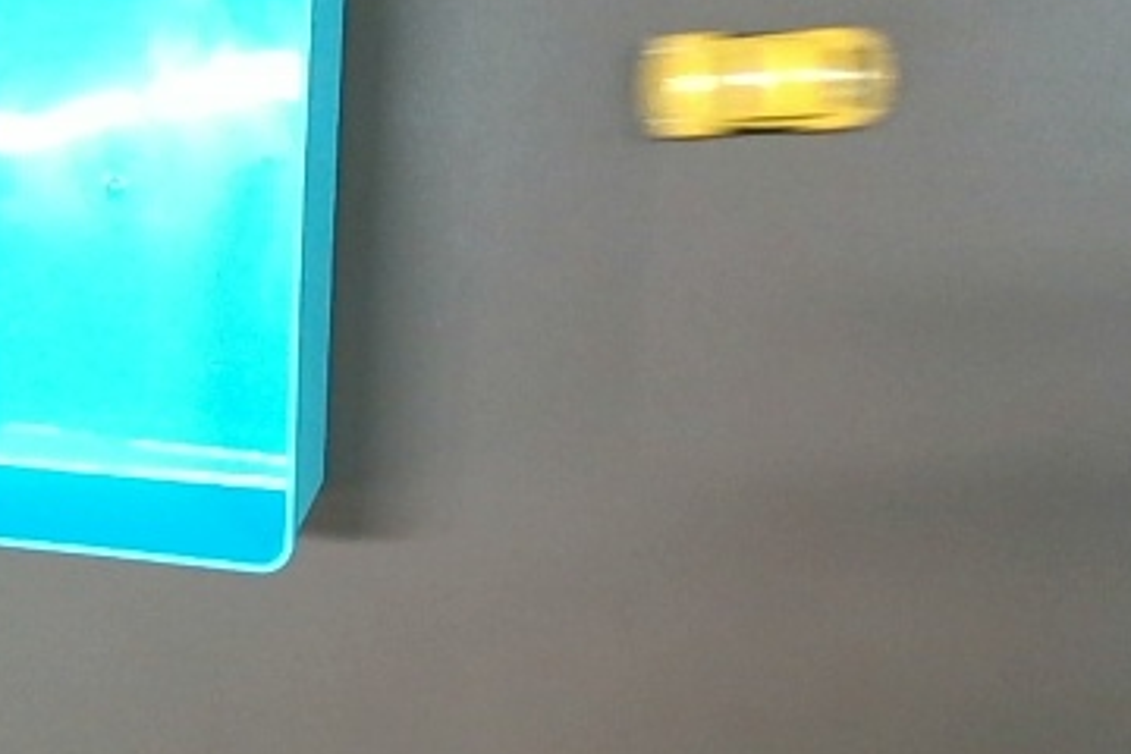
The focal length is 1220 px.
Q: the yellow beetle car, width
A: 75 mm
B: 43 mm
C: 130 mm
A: B
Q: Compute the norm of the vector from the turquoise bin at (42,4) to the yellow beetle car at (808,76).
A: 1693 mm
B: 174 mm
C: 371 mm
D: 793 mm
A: C
